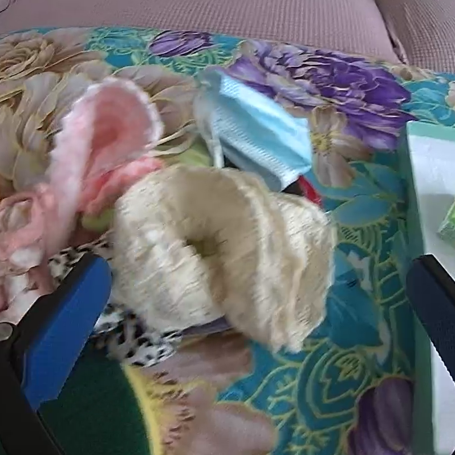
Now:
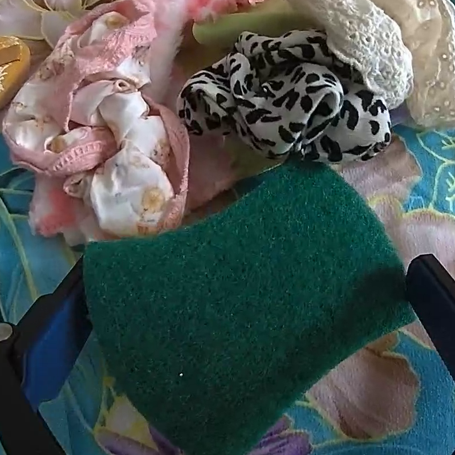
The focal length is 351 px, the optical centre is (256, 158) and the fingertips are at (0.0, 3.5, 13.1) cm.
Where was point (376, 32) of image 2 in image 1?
[144, 284]
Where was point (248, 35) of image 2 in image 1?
[102, 241]
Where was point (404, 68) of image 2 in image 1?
[185, 307]
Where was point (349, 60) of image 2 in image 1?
[123, 299]
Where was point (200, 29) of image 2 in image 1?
[86, 220]
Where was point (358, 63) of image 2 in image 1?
[129, 303]
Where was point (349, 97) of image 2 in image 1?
[126, 320]
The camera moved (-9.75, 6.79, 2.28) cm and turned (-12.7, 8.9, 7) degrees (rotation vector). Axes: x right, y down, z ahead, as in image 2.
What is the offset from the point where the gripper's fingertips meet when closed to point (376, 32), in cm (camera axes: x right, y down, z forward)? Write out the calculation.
Same point in image 1: (144, 284)
Lens distortion: noticeable, but triangulation still works here
Without the rotation = (144, 284) rotated by (12.7, -8.9, -7) degrees = (101, 222)
Shift in x = 101 - 376 = -275 px
Pixels from centre = 101 - 256 = -155 px
Depth = (focal length * move right - pixels from centre * move ahead) / shift = (351 * (-9.75) - (-155) * 2.28) / (-275) = (-3422.25 - (-353.4)) / (-275) = -3068.85 / (-275) = 11.2 cm
Right of the camera ~ 4.2 cm
Down from the camera ~ -4.4 cm
From the fingertips = (right, down, depth) - fingertips = (4.2, -4.4, 11.2) - (0.0, 3.5, 13.1) = (4.2, -7.9, -1.9) cm
Between the fingers? no
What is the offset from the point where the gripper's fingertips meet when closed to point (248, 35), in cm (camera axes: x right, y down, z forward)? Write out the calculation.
Same point in image 1: (102, 241)
Lens distortion: too large to triangulate
Depth by eye ~ 12.5 cm
Right of the camera ~ -0.3 cm
Down from the camera ~ -4.6 cm
From the fingertips = (right, down, depth) - fingertips = (-0.3, -4.6, 12.5) - (0.0, 3.5, 13.1) = (-0.3, -8.1, -0.6) cm
Between the fingers? no
